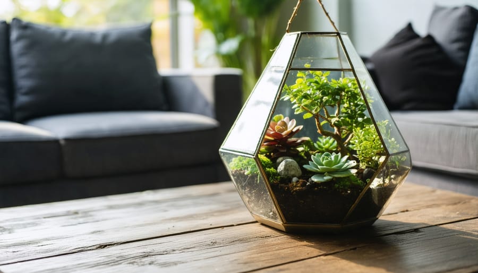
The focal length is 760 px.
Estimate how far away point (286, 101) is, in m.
1.167
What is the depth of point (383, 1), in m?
3.139
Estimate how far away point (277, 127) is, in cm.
116.6
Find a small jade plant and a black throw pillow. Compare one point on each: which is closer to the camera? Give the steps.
Small jade plant: pixel (329, 104), depth ≈ 116.1 cm
Black throw pillow: pixel (82, 70), depth ≈ 240.7 cm
Comparison: 116.1 < 240.7
Closer: small jade plant
